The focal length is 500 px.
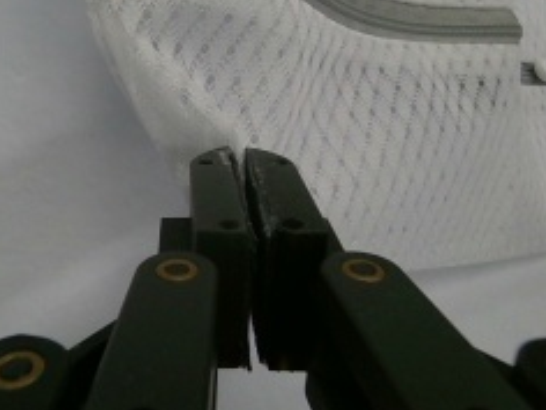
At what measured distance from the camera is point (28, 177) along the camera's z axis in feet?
0.392

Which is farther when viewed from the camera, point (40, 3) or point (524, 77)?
point (524, 77)

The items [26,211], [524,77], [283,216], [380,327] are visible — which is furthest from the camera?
[524,77]

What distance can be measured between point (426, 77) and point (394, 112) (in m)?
0.026

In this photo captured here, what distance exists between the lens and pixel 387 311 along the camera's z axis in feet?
0.226

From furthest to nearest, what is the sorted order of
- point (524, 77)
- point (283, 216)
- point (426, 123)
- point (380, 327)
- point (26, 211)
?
point (524, 77) → point (426, 123) → point (26, 211) → point (283, 216) → point (380, 327)

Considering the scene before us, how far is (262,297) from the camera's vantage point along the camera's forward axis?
0.086 metres

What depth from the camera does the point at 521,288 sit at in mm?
214

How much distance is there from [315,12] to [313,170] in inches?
2.33

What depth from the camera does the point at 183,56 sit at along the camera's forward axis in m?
0.144

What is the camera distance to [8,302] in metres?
0.110

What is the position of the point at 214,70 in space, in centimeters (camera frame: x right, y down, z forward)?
(-1.8, -4.1, 15.1)

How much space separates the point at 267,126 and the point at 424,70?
0.266 feet

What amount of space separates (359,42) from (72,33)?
10.8 cm

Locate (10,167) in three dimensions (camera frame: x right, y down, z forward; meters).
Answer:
(-0.066, -0.009, 0.118)

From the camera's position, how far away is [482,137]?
21.7 centimetres

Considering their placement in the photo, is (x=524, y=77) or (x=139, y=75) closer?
(x=139, y=75)

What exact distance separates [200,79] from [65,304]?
7.4 centimetres

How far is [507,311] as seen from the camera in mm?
206

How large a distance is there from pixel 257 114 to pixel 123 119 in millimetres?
46

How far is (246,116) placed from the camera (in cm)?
15.6

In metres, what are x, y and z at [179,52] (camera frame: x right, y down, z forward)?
(-0.028, -0.045, 0.143)

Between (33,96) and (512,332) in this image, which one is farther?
(512,332)
